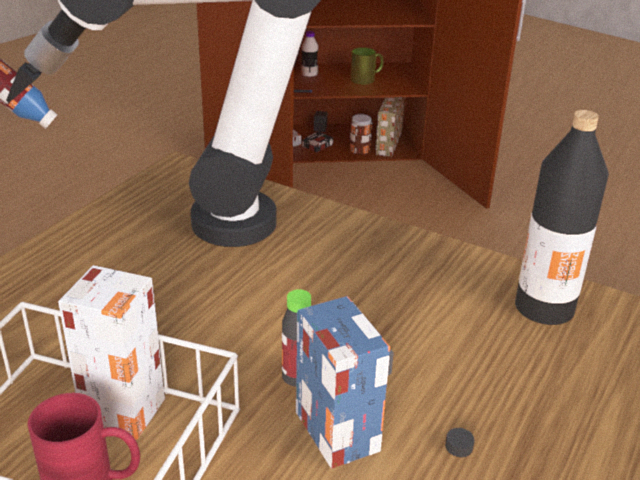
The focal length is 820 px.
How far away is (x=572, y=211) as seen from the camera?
1.09 meters

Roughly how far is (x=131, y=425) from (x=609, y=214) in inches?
81.90

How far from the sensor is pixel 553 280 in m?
1.15

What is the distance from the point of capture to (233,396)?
1056 mm

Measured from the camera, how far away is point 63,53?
4.114 ft

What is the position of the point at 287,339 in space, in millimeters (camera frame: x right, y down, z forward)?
(-41, 125, 1036)

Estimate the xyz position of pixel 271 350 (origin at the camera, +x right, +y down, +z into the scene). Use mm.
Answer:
(-67, 152, 1132)

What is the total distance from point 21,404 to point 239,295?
13.64 inches

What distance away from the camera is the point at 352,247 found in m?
1.35

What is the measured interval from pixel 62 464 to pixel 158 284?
0.44m

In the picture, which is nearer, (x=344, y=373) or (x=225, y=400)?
(x=344, y=373)

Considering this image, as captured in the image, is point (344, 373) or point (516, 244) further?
point (516, 244)

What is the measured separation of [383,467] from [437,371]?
187 mm

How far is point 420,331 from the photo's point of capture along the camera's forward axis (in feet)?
3.85

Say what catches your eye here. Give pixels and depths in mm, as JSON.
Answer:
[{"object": "cap", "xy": [459, 442], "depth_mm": 978}]

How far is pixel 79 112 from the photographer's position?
10.603 ft

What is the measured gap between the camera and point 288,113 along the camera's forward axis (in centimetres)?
252.5

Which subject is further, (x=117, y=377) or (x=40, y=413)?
(x=117, y=377)
